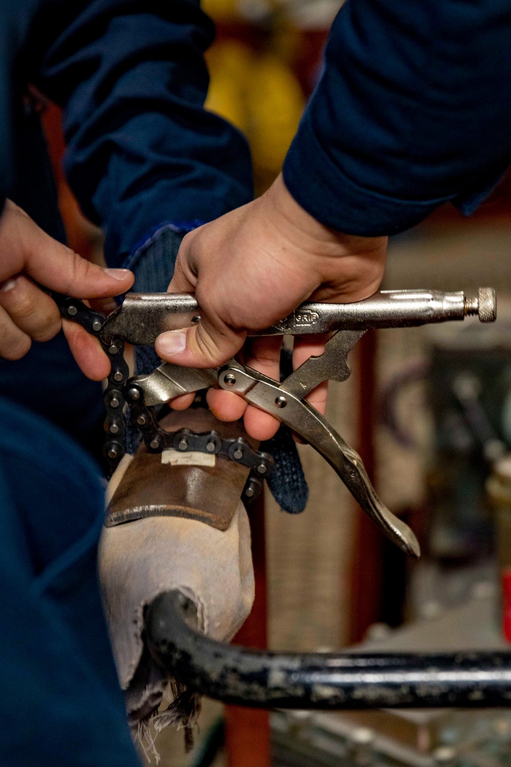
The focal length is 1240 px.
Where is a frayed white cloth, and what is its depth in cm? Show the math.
Pixel: (170, 570)
Edges: (129, 713), (239, 503)
Size in the image = √((239 - 129)² + (713 - 503)²) = 237 px
Physical size ≈ 12.9 cm
Depth = focal length · physical size / size in the image = 1240 · 12.9 / 237 = 67.5 cm
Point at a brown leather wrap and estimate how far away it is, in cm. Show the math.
Pixel: (182, 480)
Edges: (107, 514), (258, 445)
Size in the image = √((258 - 107)² + (514 - 445)²) = 166 px
Physical size ≈ 9.7 cm
Depth = focal length · physical size / size in the image = 1240 · 9.7 / 166 = 72.5 cm
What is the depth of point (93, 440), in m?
0.976
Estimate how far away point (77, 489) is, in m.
0.716
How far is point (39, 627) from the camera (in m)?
0.626
